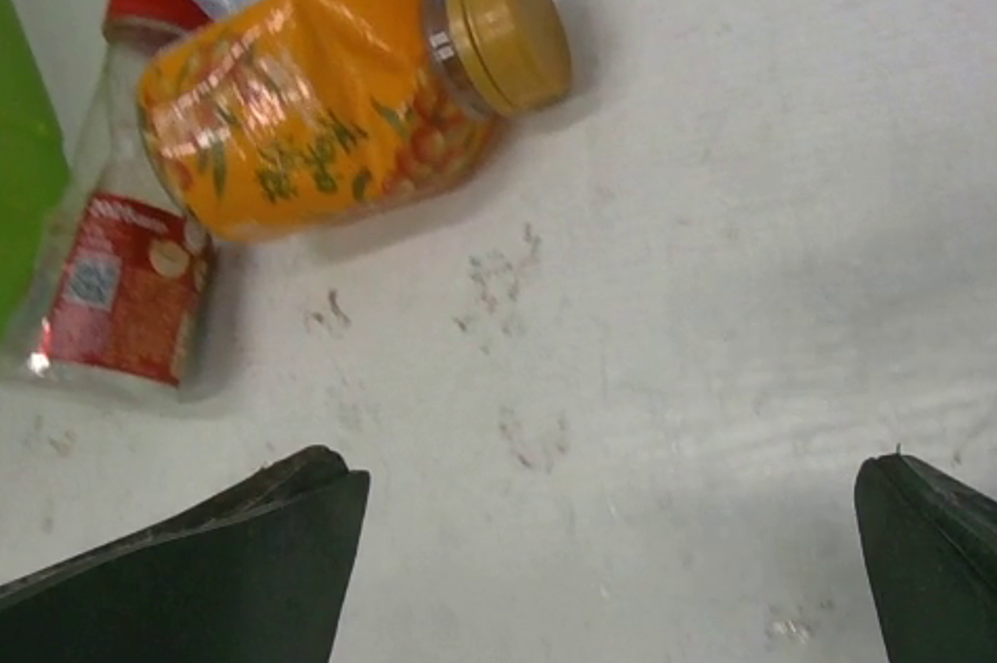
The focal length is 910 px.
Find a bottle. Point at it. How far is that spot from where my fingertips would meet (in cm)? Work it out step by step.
Where the fingertips would meet: at (606, 469), depth ≈ 14.9 cm
Bottle: at (326, 108), depth ≈ 24.5 cm
Ahead = object depth - fingertip depth = 24.5 - 14.9 = 9.6 cm
Right of the fingertips ≈ -7.8 cm
Down from the fingertips ≈ -8.6 cm
Distance = √(ahead² + right² + down²) = √(9.6² + (-7.8)² + (-8.6)²) = 15.1 cm
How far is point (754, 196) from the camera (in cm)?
23.3
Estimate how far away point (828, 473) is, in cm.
21.6
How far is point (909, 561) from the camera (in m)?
0.127
